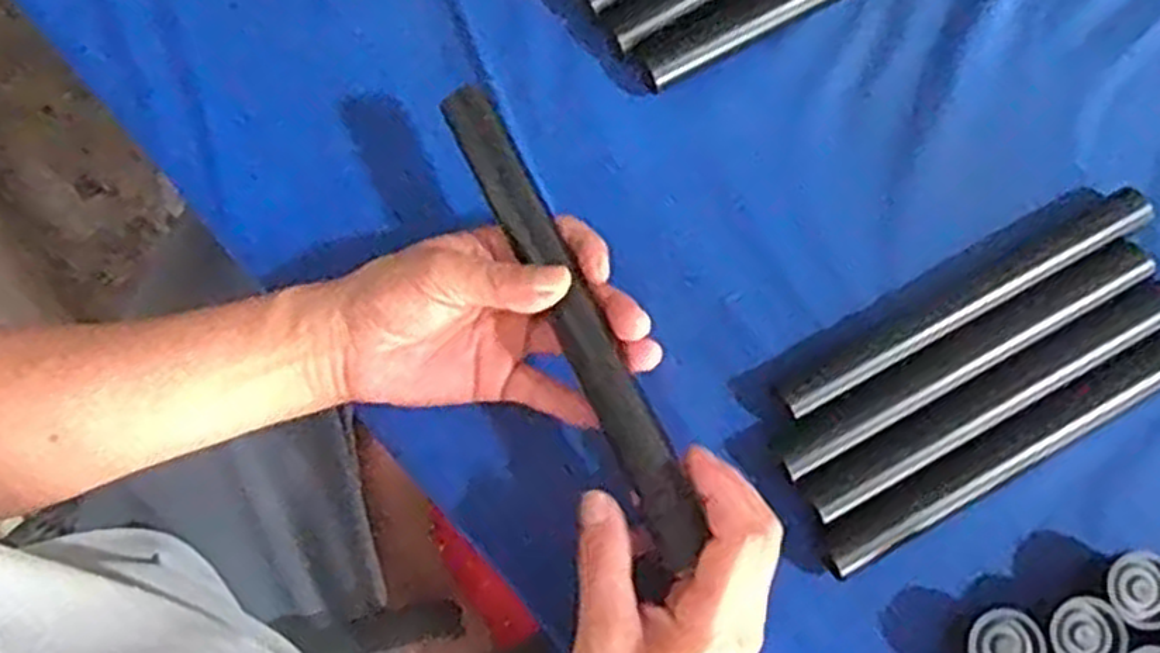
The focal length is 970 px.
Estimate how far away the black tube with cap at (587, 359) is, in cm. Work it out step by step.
Edge pixels: (463, 84), (691, 565)
True span ≈ 25.0 cm
Span in the image = √((691 − 463)² + (565 − 84)²) = 532 px
Distance = focal length × true span / span in the image = 970 × 25.0 / 532 = 45.6 cm
